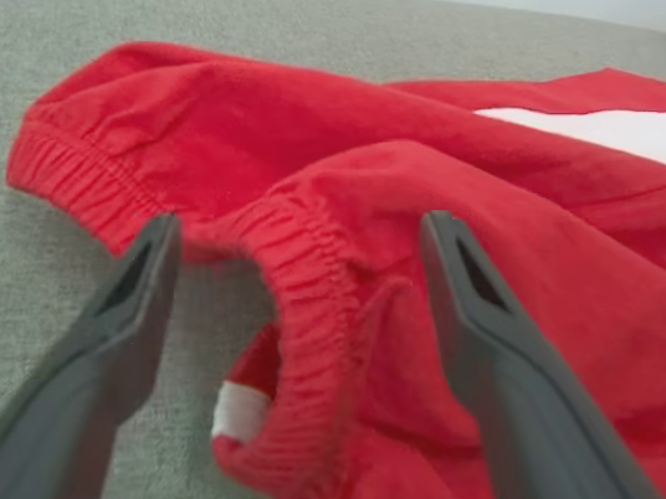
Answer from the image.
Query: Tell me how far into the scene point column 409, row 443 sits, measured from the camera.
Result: Looks like 13.8 centimetres.
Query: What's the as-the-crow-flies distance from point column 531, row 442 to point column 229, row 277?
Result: My estimate is 10.8 centimetres.
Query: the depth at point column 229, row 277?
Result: That's 16.6 centimetres.
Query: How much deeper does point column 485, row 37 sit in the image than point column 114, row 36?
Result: Roughly 10.8 centimetres farther from the camera.
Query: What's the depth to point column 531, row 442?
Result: Point column 531, row 442 sits about 7.2 centimetres away.
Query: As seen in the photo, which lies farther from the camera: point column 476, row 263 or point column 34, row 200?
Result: Point column 34, row 200 is the farther one.
